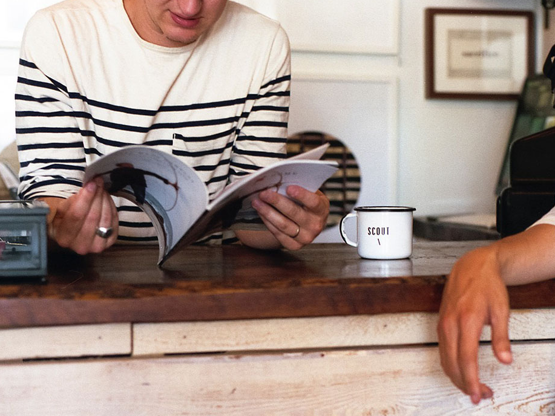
Edge to edge, how wide is the white enamel mug seen at (381, 231) in metres? Leave out the unit.
0.10
The white enamel mug seen at (381, 231) from the open magazine seen at (192, 196), distance in metres? Leave out the unit.
0.31
Guess how far the open magazine seen at (192, 196) is from the lens. [metres] Leave out the unit.
1.41
